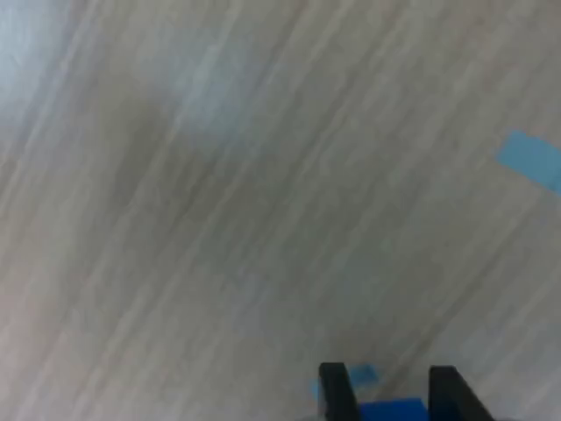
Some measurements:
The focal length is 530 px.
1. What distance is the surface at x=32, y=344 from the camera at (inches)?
7.5 in
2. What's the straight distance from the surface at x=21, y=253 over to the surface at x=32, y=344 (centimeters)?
3.4 cm
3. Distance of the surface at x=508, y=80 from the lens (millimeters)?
149 mm
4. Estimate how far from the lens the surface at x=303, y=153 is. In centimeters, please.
16.1 cm
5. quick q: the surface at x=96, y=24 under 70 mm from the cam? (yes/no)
no
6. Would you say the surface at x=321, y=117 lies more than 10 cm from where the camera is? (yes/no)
yes
